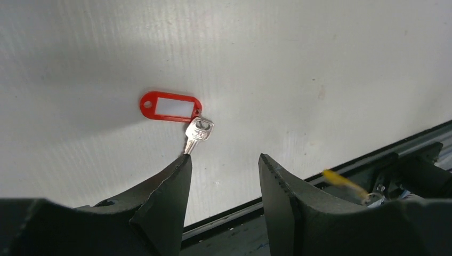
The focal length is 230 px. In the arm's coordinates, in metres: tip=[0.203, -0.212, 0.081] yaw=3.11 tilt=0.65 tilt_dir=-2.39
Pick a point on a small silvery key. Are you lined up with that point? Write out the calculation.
Small silvery key: at (200, 127)
Going straight down, the gripper lands at: (196, 128)
Offset right in the image ≈ 0.004 m
Offset up in the image ≈ -0.001 m
Image right, in the arm's axes = (cos(yaw), sin(yaw)) = (cos(3.11), sin(3.11)) = (-1.000, 0.032)
Image up, in the arm's axes = (-sin(yaw), cos(yaw)) = (-0.032, -1.000)
Move = offset right × image right + offset up × image up = 0.004 × (-1.000, 0.032) + (-0.001) × (-0.032, -1.000) = (-0.004, 0.001) m
Goal = tip + move = (0.203, -0.212) + (-0.004, 0.001) = (0.199, -0.211) m
Distance to move = √((-0.004)² + 0.001²) = 0.004 m
Lined up (within 0.02 m)? 0.004 < 0.02, so yes
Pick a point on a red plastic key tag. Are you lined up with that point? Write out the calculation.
Red plastic key tag: at (163, 106)
Going straight down, the gripper lands at: (196, 128)
Offset right in the image ≈ -0.024 m
Offset up in the image ≈ 0.022 m
Image right, in the arm's axes = (cos(yaw), sin(yaw)) = (cos(3.11), sin(3.11)) = (-1.000, 0.032)
Image up, in the arm's axes = (-sin(yaw), cos(yaw)) = (-0.032, -1.000)
Move = offset right × image right + offset up × image up = -0.024 × (-1.000, 0.032) + 0.022 × (-0.032, -1.000) = (0.023, -0.023) m
Goal = tip + move = (0.203, -0.212) + (0.023, -0.023) = (0.226, -0.235) m
Distance to move = √(0.023² + (-0.023)²) = 0.033 m
Lined up (within 0.02 m)? 0.033 ≥ 0.02, so no
